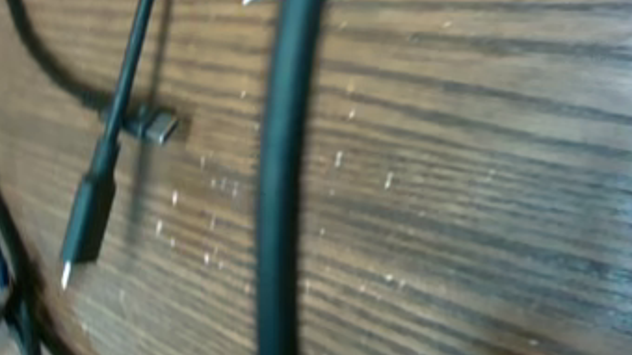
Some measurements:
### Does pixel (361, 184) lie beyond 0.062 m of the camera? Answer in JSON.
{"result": true}

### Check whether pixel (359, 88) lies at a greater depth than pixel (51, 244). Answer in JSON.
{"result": false}

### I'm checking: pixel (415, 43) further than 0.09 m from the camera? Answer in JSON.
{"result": true}

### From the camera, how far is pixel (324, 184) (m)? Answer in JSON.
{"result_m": 0.136}

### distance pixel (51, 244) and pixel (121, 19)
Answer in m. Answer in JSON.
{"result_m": 0.081}

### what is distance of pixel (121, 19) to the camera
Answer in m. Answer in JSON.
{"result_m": 0.176}

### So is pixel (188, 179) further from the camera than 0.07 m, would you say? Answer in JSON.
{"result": true}

